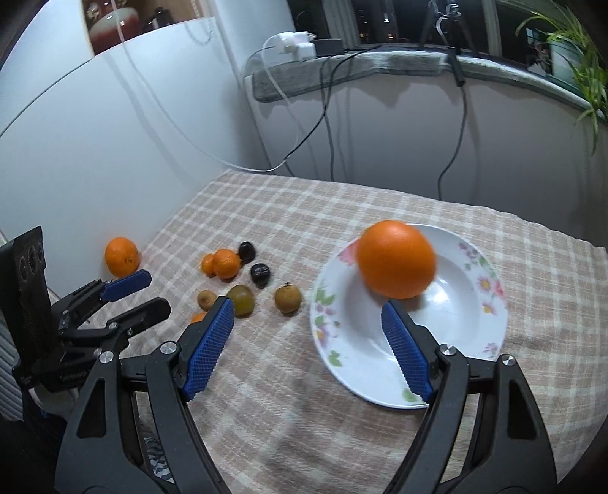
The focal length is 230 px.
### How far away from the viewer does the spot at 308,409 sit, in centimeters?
15.9 centimeters, roughly.

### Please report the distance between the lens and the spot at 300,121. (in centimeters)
About 49.5 centimeters.

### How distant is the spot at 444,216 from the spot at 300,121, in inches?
15.2 inches or so.

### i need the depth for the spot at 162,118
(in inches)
It's about 14.1 inches away.

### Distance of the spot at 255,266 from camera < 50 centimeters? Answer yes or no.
Yes

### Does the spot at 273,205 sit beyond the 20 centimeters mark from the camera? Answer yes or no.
Yes

